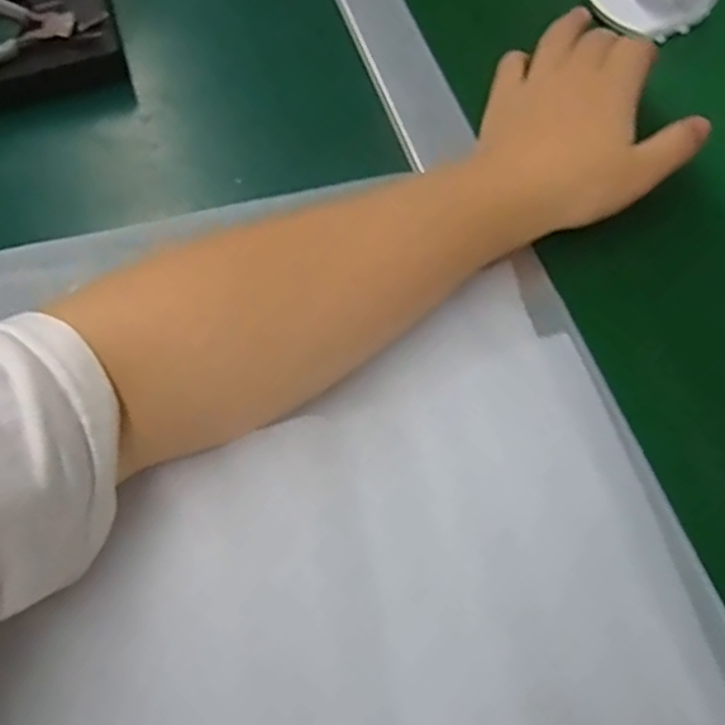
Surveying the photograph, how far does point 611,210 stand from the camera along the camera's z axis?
362 millimetres

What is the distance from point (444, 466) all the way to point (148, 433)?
126 millimetres

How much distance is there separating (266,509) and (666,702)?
16.5cm

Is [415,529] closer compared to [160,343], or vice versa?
[160,343]

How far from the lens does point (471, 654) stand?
291mm

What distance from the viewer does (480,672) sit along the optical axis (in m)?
0.288

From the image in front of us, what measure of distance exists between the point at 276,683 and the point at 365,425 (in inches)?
4.34

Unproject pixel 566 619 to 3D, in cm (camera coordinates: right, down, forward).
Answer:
(7.7, 9.7, 28.9)

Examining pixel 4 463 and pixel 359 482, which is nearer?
pixel 4 463

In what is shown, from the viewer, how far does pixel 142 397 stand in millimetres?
281

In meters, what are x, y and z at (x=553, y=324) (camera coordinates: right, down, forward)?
(0.090, -0.018, 0.354)

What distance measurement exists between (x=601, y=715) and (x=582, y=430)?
0.109 meters

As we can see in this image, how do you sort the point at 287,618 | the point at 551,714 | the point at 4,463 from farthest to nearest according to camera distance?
the point at 287,618
the point at 551,714
the point at 4,463

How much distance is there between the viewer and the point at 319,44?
0.654 metres

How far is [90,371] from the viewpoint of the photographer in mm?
261

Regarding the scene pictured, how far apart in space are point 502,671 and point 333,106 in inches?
22.03

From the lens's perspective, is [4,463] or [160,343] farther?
[160,343]

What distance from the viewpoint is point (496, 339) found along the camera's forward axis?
0.342 meters

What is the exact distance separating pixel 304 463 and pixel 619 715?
0.149 m

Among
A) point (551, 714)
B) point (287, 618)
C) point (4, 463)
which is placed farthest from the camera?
point (287, 618)

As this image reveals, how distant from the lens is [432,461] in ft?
1.053

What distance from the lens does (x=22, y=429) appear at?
0.761 ft

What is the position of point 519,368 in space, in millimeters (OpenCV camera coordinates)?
(70, 3, 336)
